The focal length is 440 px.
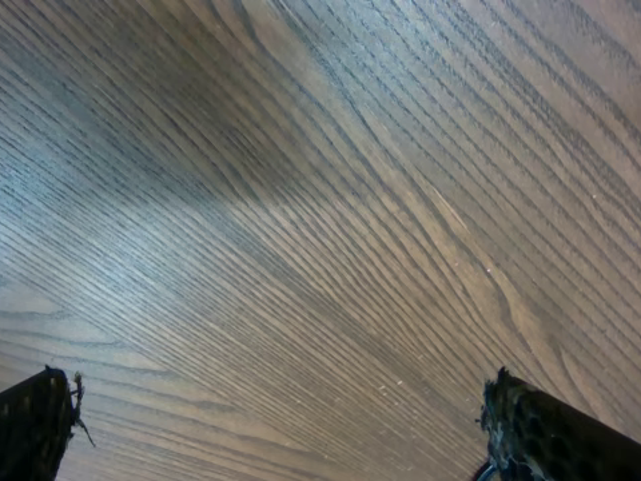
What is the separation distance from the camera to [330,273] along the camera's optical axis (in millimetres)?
213

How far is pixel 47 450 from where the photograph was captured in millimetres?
83

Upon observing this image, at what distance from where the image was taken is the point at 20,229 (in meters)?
0.173

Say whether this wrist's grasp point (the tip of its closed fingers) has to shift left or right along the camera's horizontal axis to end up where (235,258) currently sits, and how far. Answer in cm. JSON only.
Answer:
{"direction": "left", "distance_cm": 3.1}

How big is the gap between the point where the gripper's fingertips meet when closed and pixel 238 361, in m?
0.147

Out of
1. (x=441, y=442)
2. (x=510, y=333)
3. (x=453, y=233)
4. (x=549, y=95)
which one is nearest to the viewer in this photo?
(x=549, y=95)

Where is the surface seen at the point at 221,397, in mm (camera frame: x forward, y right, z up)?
(247, -58, -91)

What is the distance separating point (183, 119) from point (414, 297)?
0.144 metres

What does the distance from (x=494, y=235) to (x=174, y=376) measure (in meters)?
0.182

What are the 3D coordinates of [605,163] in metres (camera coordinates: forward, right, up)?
(0.208, 0.130, 0.035)

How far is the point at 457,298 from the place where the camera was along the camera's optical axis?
237 millimetres

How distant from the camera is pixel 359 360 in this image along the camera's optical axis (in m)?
0.249

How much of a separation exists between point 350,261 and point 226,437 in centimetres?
14.7

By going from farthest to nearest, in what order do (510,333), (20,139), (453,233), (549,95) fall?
(510,333)
(453,233)
(549,95)
(20,139)

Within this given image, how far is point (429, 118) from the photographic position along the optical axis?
18.0 cm

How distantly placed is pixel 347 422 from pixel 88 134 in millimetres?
224

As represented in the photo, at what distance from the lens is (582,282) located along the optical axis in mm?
246

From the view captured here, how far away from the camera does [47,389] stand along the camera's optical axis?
0.083 meters

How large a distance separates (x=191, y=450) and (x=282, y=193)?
187 mm

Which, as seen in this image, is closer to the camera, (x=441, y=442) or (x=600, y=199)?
(x=600, y=199)

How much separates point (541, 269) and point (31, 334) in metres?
0.262

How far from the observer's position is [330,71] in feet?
0.536

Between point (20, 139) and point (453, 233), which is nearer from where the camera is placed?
point (20, 139)

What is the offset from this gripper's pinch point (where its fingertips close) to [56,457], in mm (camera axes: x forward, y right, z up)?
(-9, -47, -12)

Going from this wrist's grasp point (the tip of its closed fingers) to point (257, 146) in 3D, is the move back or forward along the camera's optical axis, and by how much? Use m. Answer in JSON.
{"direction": "forward", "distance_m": 0.078}

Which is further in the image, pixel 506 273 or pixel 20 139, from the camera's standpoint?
pixel 506 273

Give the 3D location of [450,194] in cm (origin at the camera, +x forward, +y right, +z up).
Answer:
(20.1, 5.8, 2.1)
